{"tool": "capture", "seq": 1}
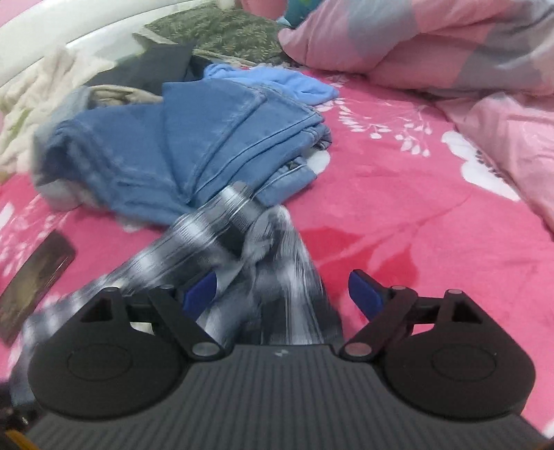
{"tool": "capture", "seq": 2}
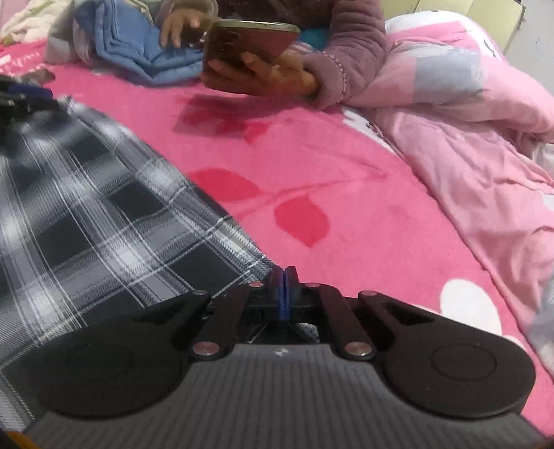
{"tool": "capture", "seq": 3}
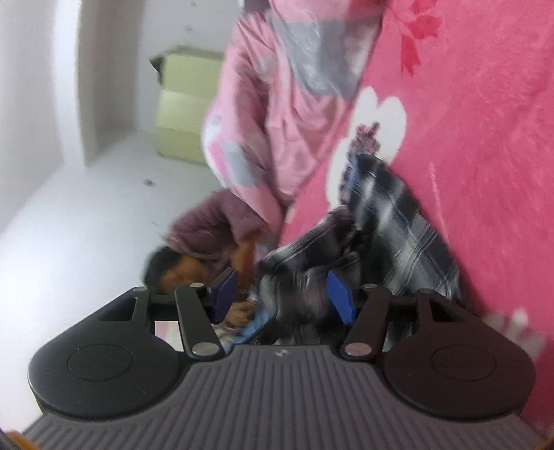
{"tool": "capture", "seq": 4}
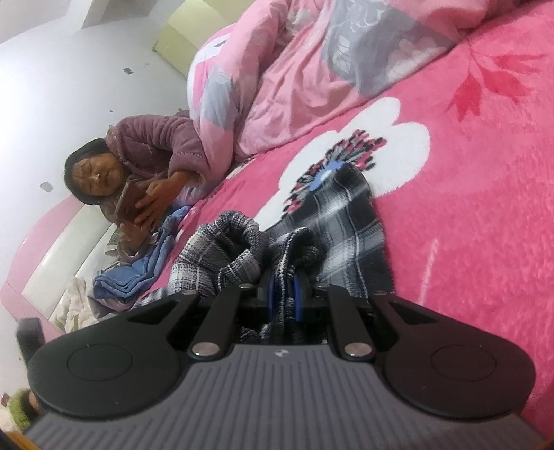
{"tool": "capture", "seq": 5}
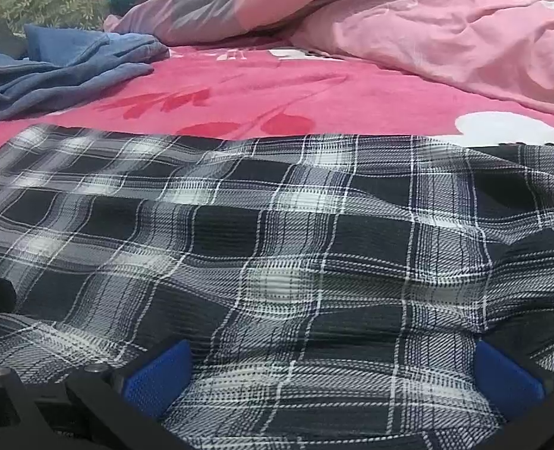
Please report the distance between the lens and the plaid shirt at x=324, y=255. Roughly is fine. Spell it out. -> seventeen centimetres
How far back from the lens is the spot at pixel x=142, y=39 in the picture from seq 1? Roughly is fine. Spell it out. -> fifty-five centimetres
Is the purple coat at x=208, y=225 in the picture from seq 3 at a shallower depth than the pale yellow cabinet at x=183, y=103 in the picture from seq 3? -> yes
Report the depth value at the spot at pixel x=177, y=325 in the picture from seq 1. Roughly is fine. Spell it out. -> seven centimetres
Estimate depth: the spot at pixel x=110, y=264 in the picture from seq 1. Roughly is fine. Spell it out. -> twenty-one centimetres
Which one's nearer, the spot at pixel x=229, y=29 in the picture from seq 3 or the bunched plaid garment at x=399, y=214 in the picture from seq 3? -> the bunched plaid garment at x=399, y=214 in the picture from seq 3
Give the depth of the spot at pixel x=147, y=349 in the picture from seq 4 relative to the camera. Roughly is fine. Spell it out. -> five centimetres
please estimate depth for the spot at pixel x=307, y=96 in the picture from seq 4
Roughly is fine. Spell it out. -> forty centimetres
